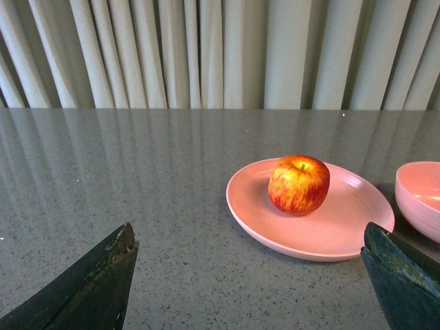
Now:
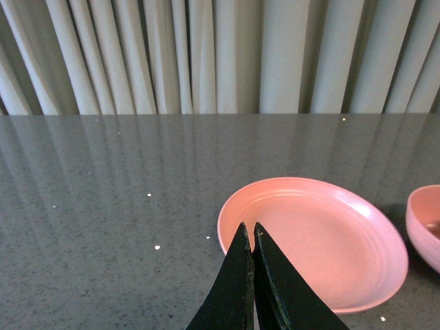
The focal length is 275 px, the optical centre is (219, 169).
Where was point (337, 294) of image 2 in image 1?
[332, 249]
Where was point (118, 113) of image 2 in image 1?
[131, 107]
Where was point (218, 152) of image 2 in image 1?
[225, 140]
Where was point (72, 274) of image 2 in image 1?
[97, 231]
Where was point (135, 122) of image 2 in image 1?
[147, 114]
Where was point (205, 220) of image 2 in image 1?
[214, 193]
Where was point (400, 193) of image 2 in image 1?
[393, 175]
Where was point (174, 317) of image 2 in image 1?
[188, 264]
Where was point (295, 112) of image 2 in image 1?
[298, 108]
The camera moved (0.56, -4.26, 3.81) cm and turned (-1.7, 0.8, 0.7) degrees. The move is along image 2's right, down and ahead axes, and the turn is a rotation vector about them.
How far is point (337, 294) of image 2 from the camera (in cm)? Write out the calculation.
Match in image 1: (332, 249)
Lens distortion: small
With the camera's turn undone = (332, 249) rotated by (1.7, -0.8, -0.7) degrees = (328, 238)
Shift in y = 238 − 294 = -56 px
Pixels from centre = 238 − 169 = 69 px
Depth = (focal length × move down − pixels from centre × move ahead) ÷ shift = (275 × (-4.26) − 69 × 3.81) ÷ (-56) = (-1171.5 − 262.89) ÷ (-56) = -1434.39 ÷ (-56) = 25.6 cm
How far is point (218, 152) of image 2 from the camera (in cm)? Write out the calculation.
Match in image 1: (225, 140)
Lens distortion: small
With the camera's turn undone = (225, 140) rotated by (1.7, -0.8, -0.7) degrees = (221, 132)
Shift in y = 132 − 152 = -20 px
Pixels from centre = 132 − 169 = -37 px
Depth = (focal length × move down − pixels from centre × move ahead) ÷ shift = (275 × (-4.26) − (-37) × 3.81) ÷ (-20) = (-1171.5 − (-140.97)) ÷ (-20) = -1030.53 ÷ (-20) = 51.5 cm
